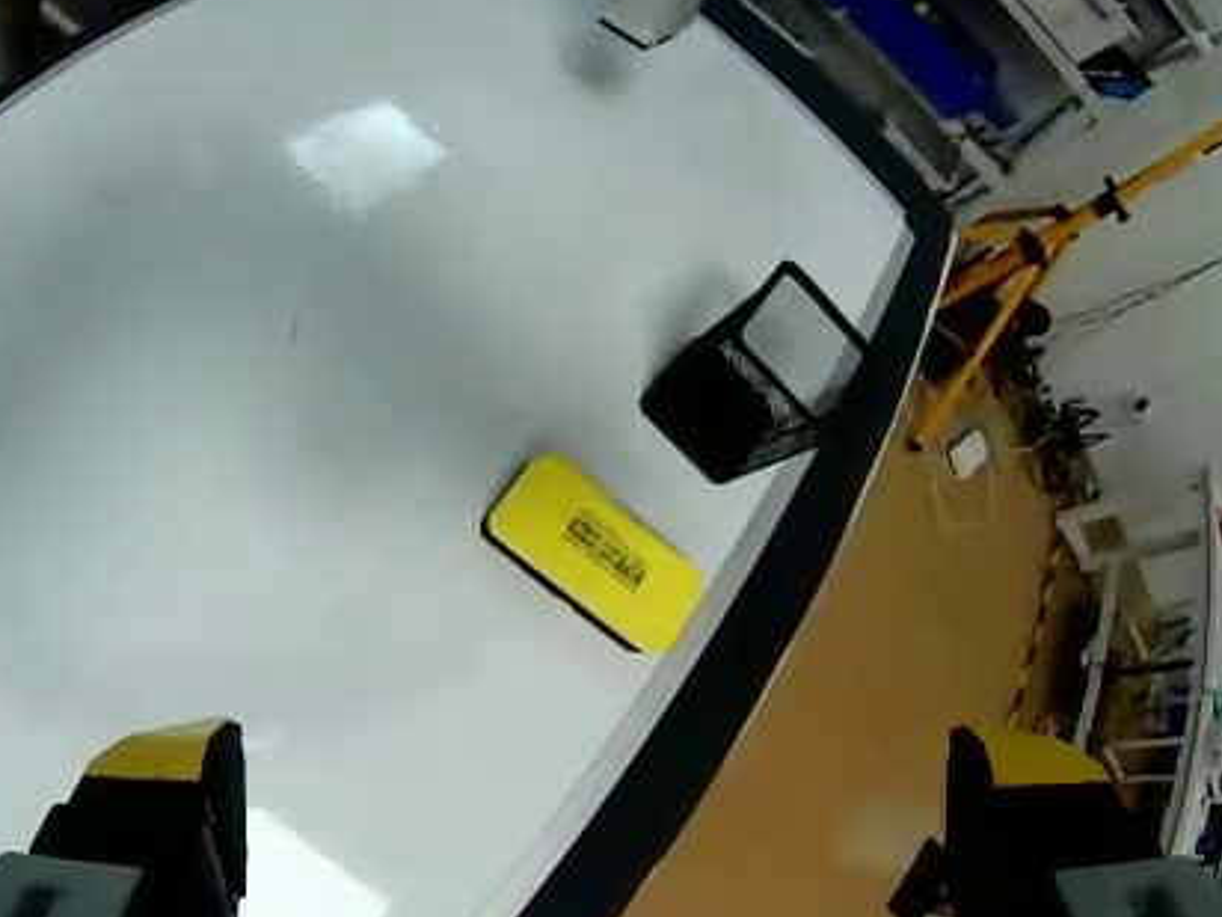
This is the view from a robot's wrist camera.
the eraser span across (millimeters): 54
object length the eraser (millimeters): 112
